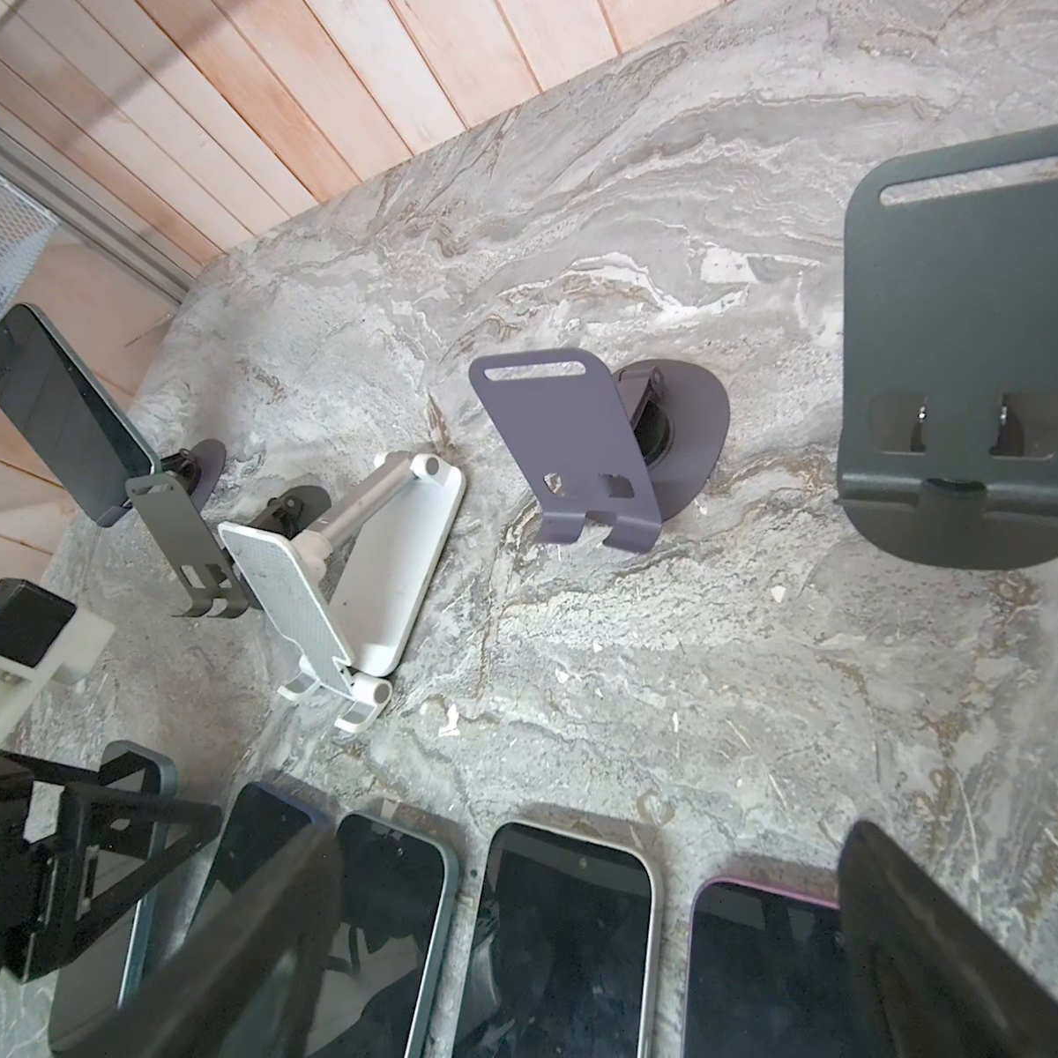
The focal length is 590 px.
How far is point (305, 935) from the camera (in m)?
0.071
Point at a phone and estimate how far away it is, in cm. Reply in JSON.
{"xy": [559, 986], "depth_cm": 19.5}
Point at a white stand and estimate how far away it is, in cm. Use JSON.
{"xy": [389, 582], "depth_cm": 31.6}
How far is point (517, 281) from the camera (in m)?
0.380
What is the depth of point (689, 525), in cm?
24.9
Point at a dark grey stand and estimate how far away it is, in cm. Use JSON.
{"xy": [988, 277], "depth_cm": 13.9}
